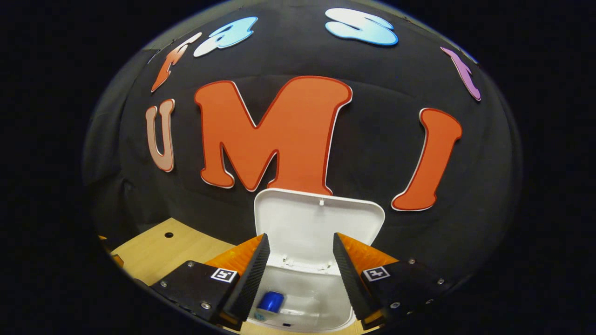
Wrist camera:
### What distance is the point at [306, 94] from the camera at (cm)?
23.3

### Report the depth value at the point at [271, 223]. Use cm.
21.1

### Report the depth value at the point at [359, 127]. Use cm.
24.7

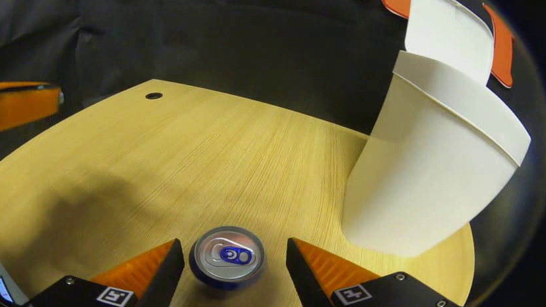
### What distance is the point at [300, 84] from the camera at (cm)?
49.5

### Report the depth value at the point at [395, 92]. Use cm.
25.1

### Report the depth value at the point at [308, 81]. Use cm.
48.2

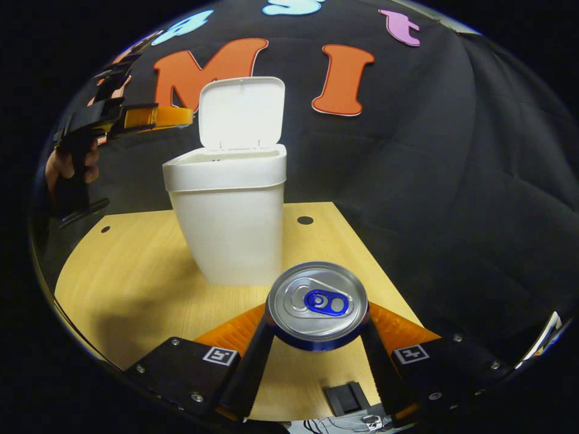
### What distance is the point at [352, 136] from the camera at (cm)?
53.8

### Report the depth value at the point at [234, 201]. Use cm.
23.9

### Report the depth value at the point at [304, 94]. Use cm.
43.7

